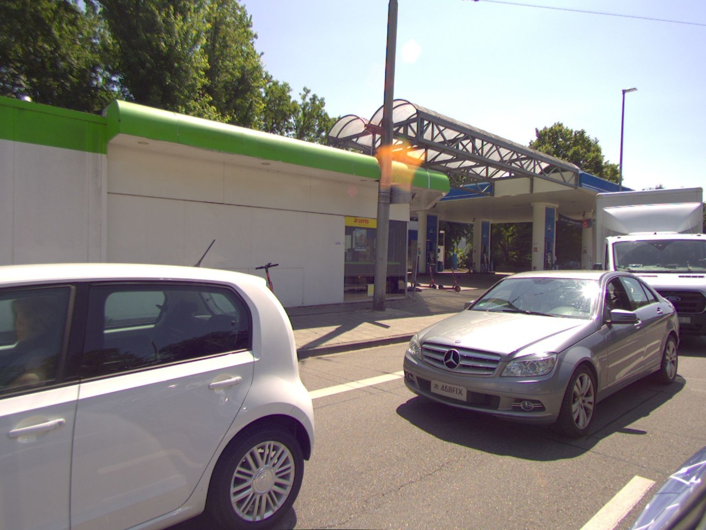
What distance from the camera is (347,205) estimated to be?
12317 millimetres

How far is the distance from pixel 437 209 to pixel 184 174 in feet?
85.2

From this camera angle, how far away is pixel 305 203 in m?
11.3

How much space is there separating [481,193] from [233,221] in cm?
1841

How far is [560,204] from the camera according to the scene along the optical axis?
91.0 ft

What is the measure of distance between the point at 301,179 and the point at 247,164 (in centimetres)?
158

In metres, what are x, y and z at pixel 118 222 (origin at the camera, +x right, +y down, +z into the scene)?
(-4.58, -0.80, 8.33)

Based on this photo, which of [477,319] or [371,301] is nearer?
[477,319]

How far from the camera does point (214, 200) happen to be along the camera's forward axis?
9.65m

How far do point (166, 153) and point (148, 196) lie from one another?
96 centimetres

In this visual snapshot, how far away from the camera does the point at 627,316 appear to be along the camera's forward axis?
14.9 feet

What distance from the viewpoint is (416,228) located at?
41.0 m

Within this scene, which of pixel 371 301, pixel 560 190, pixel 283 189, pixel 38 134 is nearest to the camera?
pixel 38 134

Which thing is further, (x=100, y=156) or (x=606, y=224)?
(x=606, y=224)

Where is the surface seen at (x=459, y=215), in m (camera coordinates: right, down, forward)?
(8.96, -4.03, 37.44)

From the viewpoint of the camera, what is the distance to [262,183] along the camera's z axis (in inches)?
411

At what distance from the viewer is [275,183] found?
1069 centimetres

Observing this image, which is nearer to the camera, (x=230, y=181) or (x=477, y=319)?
(x=477, y=319)

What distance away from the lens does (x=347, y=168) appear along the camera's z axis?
10720 millimetres

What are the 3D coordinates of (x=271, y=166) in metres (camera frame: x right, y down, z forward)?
(-1.97, -2.27, 10.42)

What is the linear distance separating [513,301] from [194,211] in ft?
22.0

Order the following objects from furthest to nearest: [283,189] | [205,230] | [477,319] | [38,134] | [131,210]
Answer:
[283,189]
[205,230]
[131,210]
[38,134]
[477,319]

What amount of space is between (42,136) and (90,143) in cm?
74
